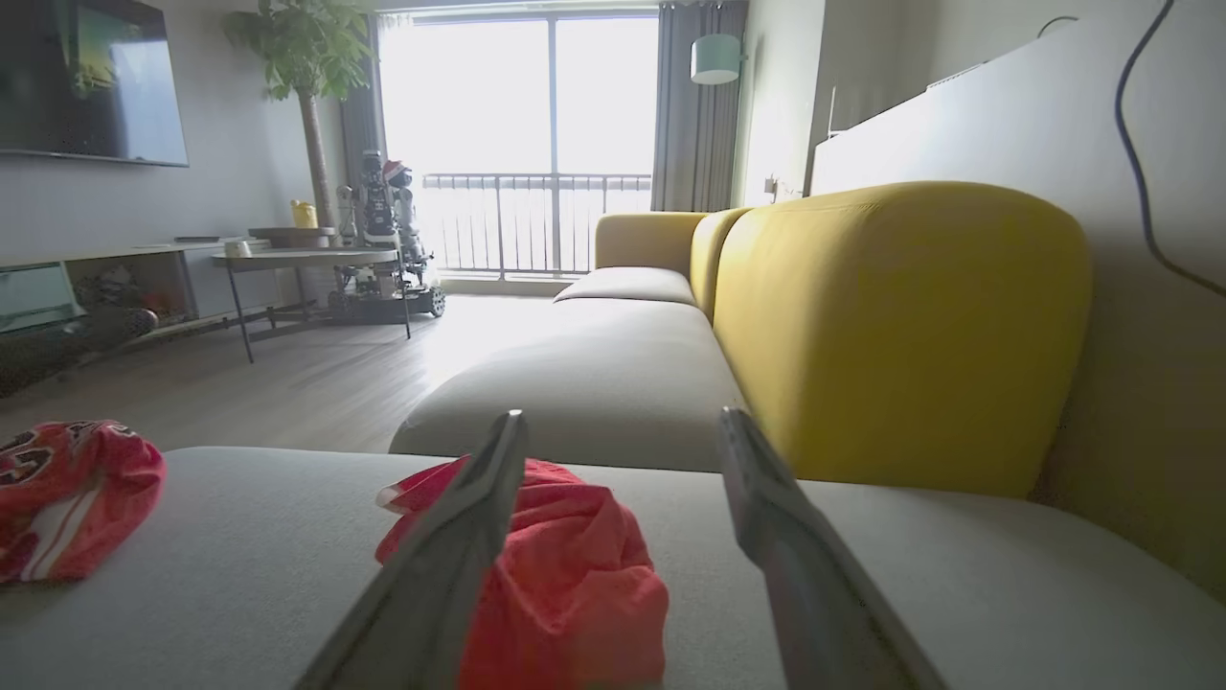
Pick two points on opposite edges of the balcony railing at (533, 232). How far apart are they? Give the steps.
Physical span ≈ 74.0 cm
Edge pixels: (533, 174), (533, 273)
Span in pixels = 273 - 174 = 99 px
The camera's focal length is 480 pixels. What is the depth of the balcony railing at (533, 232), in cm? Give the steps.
Distance = focal length × physical span / span in pixels = 480 × 74.0 / 99 = 358.8 cm
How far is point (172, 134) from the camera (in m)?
2.22
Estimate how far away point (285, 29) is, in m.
2.66
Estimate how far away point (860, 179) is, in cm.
121.3
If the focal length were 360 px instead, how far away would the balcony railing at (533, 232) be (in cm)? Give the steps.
Distance = focal length × physical span / span in pixels = 360 × 74.0 / 99 = 269.1 cm
